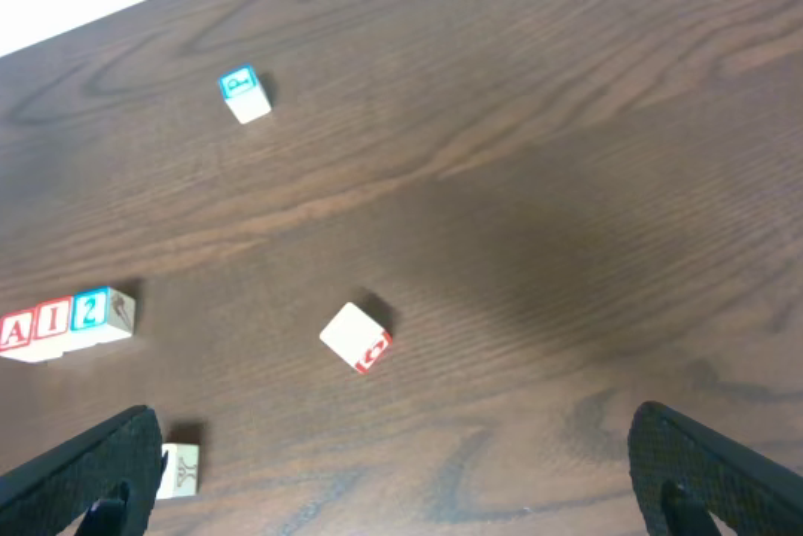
fingers to the red-and-white block near (354, 335) forward along the gripper's pointing direction - 18.3cm
TCP lateral offset to the red-and-white block near (354, 335) - 2.2cm to the left
